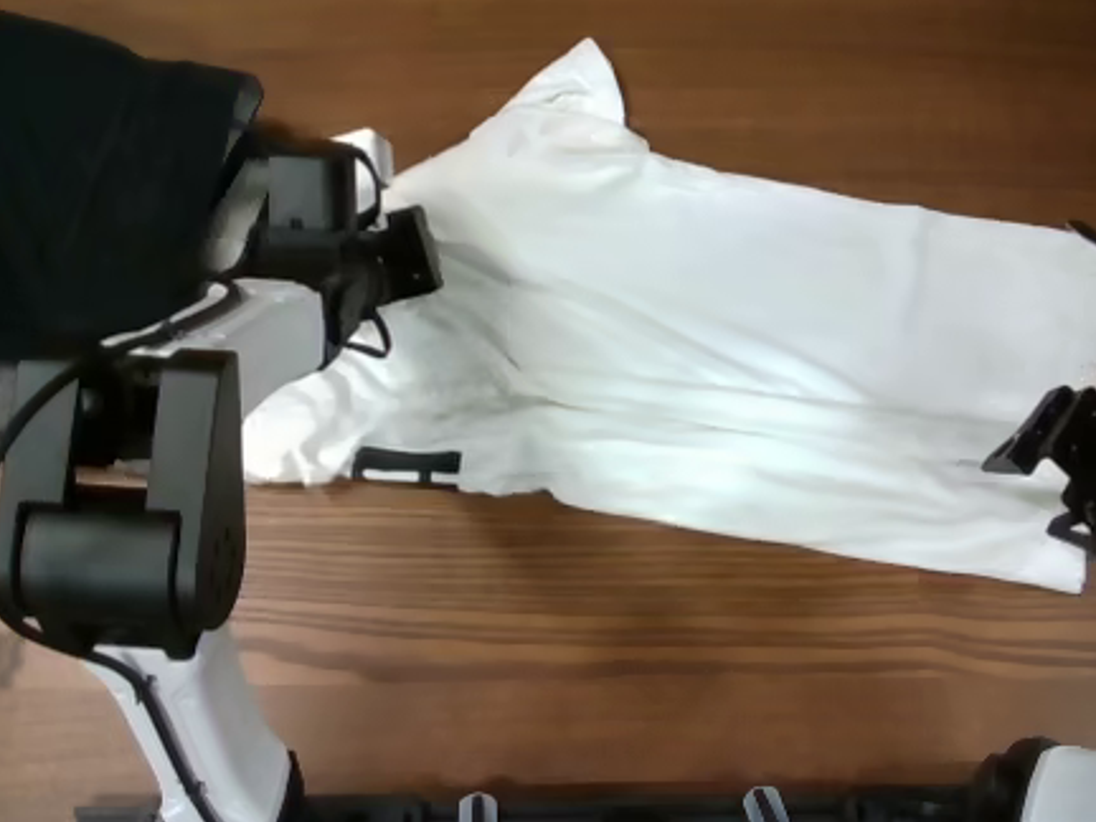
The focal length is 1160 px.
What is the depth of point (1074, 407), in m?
0.770
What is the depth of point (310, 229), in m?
0.757
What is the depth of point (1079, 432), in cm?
76.3
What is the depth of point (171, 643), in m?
0.520
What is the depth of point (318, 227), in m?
0.756
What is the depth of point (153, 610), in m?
0.502
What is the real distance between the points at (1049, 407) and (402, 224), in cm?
48.0
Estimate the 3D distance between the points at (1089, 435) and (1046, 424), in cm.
2.8
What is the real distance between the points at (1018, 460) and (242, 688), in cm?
51.0
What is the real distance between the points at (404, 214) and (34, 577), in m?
0.440
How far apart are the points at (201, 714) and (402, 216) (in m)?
0.417
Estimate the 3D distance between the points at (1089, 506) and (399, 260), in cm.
51.9
